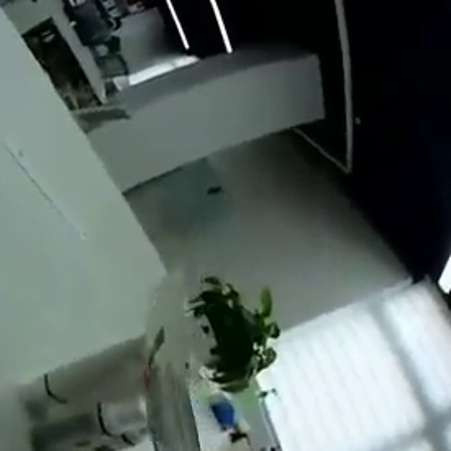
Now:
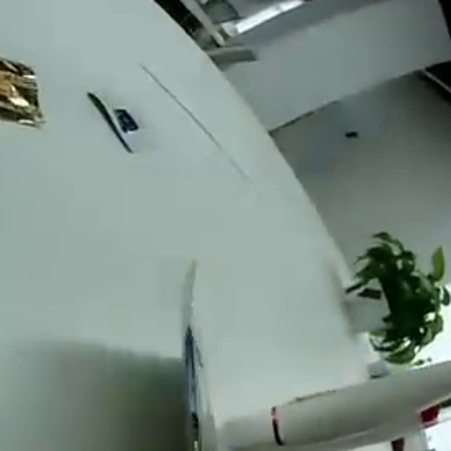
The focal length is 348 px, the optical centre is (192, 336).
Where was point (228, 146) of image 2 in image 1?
[64, 207]
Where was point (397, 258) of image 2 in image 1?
[227, 298]
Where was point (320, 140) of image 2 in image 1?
[183, 195]
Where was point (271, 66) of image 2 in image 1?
[141, 126]
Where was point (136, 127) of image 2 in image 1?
out of view
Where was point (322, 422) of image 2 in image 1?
[74, 380]
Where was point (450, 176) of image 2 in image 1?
[306, 226]
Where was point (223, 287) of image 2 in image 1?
[33, 309]
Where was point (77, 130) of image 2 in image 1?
out of view
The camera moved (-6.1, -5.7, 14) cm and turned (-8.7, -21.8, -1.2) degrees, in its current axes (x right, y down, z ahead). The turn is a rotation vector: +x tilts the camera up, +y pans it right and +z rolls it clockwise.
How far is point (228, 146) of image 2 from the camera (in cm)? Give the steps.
In image 1: (64, 207)
Lens distortion: too large to triangulate
Depth by eye ≈ 46.9 cm
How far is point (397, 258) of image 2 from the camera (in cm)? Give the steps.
In image 1: (227, 298)
Lens distortion: too large to triangulate
Depth by eye ≈ 86.3 cm
